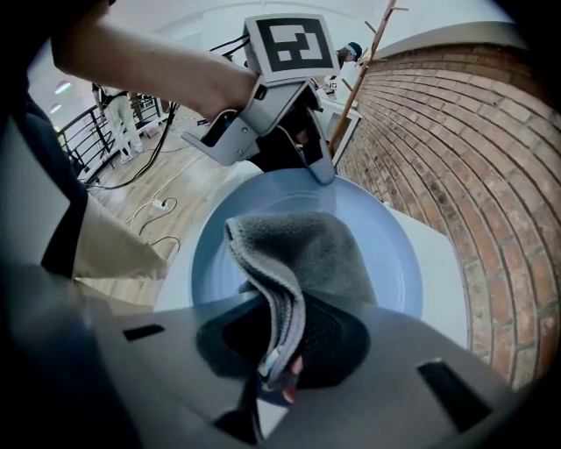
The surface at <360, 160> closer than the surface at <261, 129>? Yes or no? -> no
The surface at <373, 169> closer than the surface at <183, 153>? Yes or no? -> yes
The surface at <244, 178> closer than the surface at <217, 118>? Yes or no? -> no
Is the surface at <230, 153> at less than 0.28 meters from the camera? Yes or no? -> yes
Can you measure the surface at <261, 129> to the surface at <244, 178>? -> 0.100 meters
